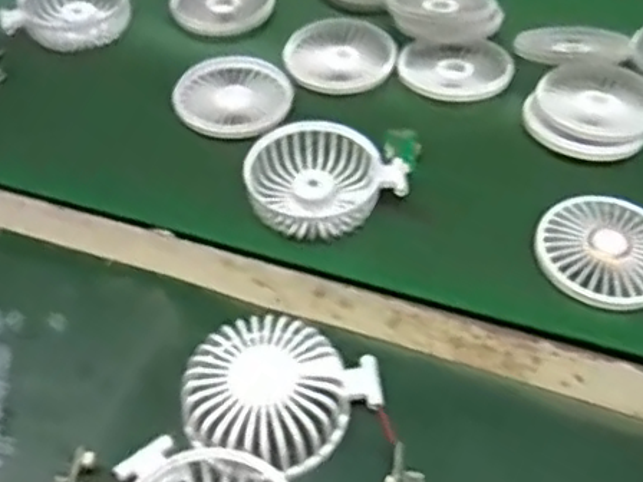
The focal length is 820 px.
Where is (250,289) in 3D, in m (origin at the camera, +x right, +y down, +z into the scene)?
(-0.045, 0.030, 0.519)

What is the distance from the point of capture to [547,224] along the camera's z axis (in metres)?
0.545

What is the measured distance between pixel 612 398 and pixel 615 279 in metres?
0.084

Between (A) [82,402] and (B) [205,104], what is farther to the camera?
(B) [205,104]

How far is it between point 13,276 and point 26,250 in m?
0.021

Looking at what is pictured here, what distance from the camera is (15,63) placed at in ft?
2.187

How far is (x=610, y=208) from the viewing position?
1.802ft

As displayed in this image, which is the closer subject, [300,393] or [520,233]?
[300,393]

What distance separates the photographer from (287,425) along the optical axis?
0.426 metres

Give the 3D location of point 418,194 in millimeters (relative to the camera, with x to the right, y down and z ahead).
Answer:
(67, -32, 566)

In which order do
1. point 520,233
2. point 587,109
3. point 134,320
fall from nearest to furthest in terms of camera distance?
point 134,320 → point 520,233 → point 587,109

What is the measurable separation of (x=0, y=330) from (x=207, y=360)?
13.5cm

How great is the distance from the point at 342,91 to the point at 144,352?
10.87 inches

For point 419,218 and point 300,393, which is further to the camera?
point 419,218

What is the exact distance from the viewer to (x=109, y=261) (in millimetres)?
522

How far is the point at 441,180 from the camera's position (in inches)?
22.67

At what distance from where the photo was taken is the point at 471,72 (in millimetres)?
655

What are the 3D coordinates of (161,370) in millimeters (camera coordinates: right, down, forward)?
(-90, 73, 465)

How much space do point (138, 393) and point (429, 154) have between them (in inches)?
10.53

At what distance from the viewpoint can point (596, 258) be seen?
0.523 m

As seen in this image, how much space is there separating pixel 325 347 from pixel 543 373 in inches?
5.15

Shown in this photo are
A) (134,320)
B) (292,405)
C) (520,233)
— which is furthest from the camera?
(520,233)

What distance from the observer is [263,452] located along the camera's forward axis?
417mm
